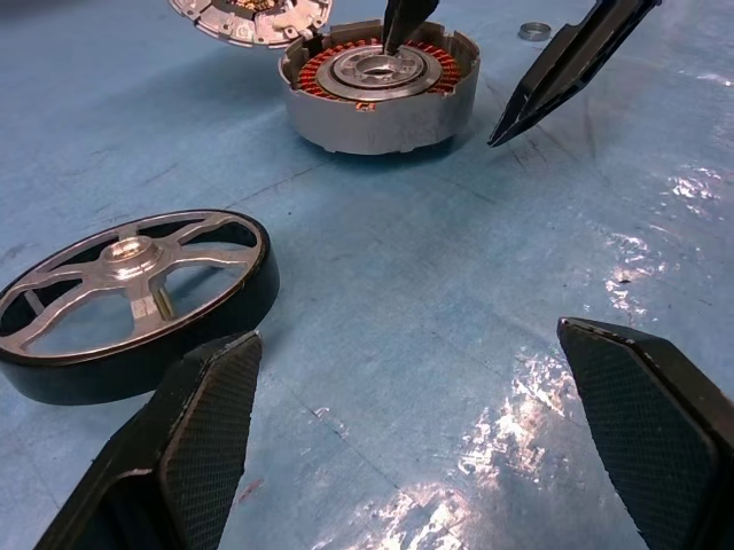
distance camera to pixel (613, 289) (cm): 16.4
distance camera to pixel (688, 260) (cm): 17.2
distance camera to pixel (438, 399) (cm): 13.9
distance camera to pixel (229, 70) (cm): 28.8
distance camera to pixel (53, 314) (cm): 13.0
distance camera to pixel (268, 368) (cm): 14.9
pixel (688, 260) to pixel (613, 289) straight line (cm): 3.7
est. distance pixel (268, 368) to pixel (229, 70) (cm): 22.3
